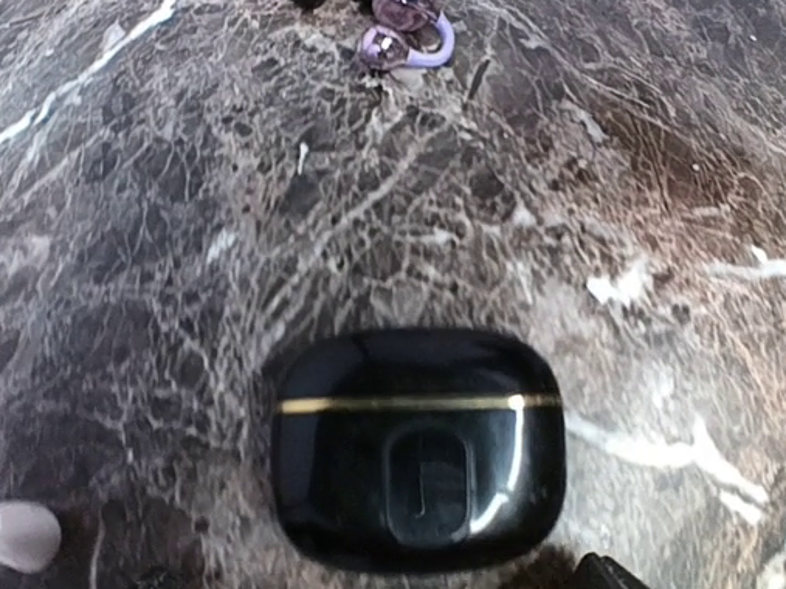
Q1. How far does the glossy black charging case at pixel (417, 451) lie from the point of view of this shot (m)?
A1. 0.083 metres.

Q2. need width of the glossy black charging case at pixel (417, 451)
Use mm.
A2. 50 millimetres.

